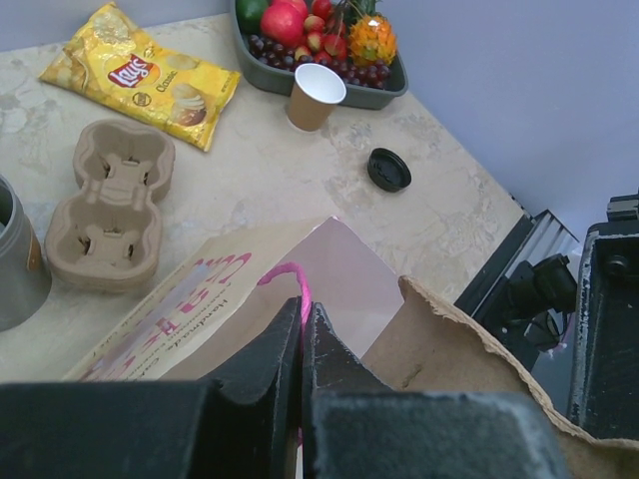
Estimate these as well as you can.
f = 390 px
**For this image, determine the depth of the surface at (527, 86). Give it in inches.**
The depth of the surface at (527, 86) is 30.6 in.

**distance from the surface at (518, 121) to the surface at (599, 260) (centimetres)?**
The distance separating the surface at (518, 121) and the surface at (599, 260) is roughly 79.5 cm.

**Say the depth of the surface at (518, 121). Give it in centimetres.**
The surface at (518, 121) lies at roughly 81.9 cm from the camera.

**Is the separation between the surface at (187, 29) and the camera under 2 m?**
Yes

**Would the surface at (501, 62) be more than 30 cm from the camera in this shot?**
Yes

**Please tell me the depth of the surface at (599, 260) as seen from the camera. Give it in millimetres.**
The depth of the surface at (599, 260) is 137 mm.

